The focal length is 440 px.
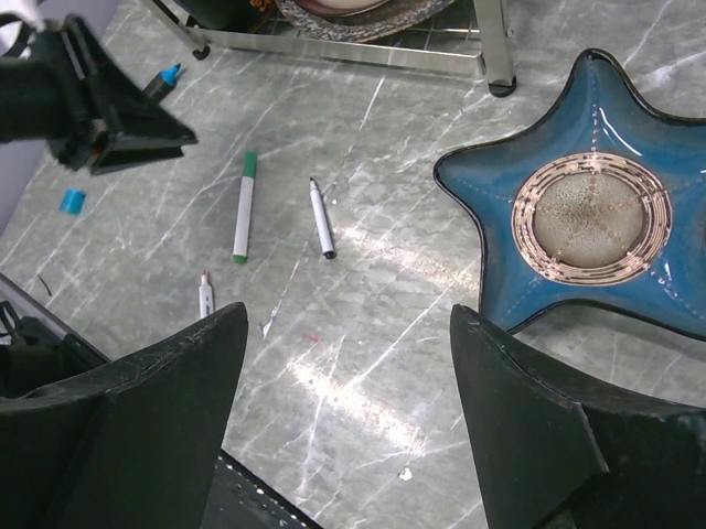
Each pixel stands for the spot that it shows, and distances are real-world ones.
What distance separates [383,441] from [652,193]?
10.73 inches

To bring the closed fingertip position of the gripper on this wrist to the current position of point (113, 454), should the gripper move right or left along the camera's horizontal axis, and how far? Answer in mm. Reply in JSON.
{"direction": "left", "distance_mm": 37}

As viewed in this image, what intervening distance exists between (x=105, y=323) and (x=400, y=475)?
1.265 feet

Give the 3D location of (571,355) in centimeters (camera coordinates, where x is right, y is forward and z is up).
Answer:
(15.0, 30.8, -6.6)

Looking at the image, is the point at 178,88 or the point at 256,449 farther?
the point at 178,88

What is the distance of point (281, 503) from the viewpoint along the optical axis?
0.367 meters

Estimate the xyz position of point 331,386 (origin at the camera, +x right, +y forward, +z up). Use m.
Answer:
(-0.026, 0.375, -0.107)

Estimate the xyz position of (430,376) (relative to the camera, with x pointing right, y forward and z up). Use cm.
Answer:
(5.5, 34.3, -9.0)

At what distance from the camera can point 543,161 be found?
337mm

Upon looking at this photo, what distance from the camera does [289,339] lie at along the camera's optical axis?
0.402 meters

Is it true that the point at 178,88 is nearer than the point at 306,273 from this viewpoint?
No

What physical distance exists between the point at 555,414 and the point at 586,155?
0.312m

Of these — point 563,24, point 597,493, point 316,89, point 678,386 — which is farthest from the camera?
point 316,89

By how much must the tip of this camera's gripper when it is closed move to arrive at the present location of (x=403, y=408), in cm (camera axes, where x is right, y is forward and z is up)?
(3.9, 19.7, -9.8)

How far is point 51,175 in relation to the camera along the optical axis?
0.627 metres

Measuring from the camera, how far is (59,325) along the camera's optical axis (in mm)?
537

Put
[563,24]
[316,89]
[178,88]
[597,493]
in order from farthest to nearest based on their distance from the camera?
1. [178,88]
2. [316,89]
3. [563,24]
4. [597,493]

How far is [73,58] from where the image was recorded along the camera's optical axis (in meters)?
0.322

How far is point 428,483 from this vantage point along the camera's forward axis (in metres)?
0.325

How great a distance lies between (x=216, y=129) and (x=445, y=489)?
0.443m

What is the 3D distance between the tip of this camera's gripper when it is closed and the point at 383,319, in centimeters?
22.5

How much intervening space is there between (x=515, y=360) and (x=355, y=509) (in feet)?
1.001

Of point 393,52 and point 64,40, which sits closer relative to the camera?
point 64,40

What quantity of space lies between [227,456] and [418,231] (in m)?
0.271

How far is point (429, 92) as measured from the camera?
16.02 inches

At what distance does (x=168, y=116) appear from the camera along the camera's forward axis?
0.375m

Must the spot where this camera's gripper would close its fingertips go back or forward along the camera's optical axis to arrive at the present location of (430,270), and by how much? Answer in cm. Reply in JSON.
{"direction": "forward", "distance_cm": 21.5}
